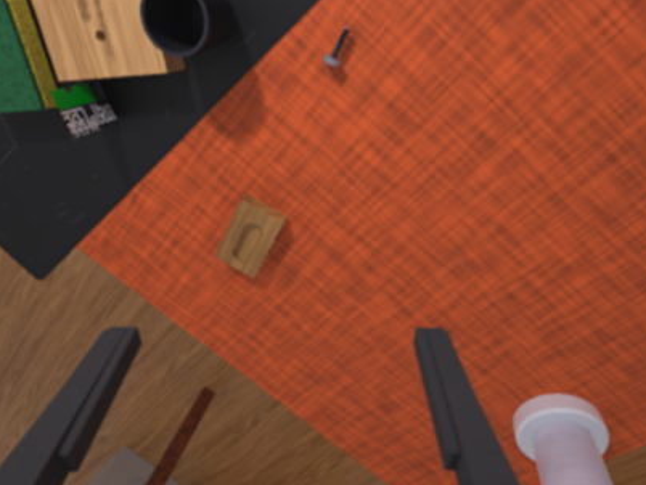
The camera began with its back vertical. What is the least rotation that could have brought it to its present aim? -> about 59 deg
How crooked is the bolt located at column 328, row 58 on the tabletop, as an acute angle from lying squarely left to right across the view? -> about 63 deg
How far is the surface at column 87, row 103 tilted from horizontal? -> about 90 deg
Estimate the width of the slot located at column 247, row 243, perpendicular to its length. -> about 2.1 cm
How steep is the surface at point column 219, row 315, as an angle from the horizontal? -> about 0 deg
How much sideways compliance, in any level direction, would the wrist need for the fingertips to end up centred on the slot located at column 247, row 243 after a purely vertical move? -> about 18.8 cm
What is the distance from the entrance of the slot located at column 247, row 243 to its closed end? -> about 0.6 cm
